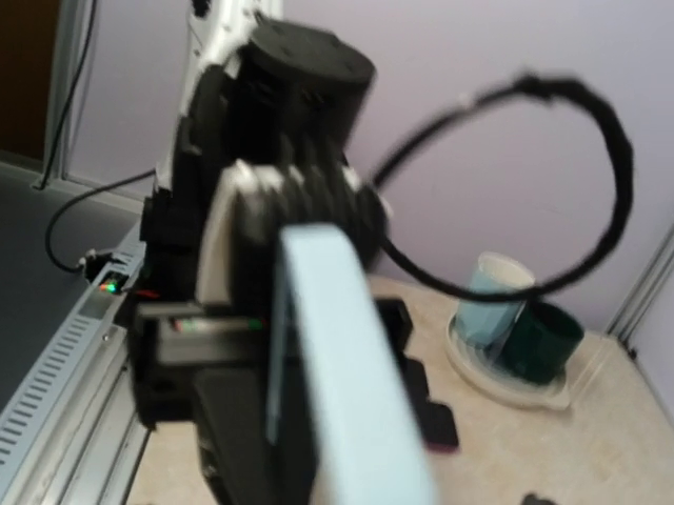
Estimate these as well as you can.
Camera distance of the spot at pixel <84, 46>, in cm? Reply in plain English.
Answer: It's about 68cm away.
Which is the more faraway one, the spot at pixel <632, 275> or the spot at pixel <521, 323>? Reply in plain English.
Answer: My answer is the spot at pixel <632, 275>.
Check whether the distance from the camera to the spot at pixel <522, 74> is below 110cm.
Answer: Yes.
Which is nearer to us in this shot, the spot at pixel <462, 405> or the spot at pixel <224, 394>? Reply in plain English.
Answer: The spot at pixel <224, 394> sits closer.
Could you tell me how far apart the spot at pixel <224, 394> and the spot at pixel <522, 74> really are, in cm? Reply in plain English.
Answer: Around 72cm.
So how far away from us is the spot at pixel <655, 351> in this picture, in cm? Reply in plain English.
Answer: Roughly 84cm.
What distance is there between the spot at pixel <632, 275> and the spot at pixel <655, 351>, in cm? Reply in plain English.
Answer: Just about 14cm.
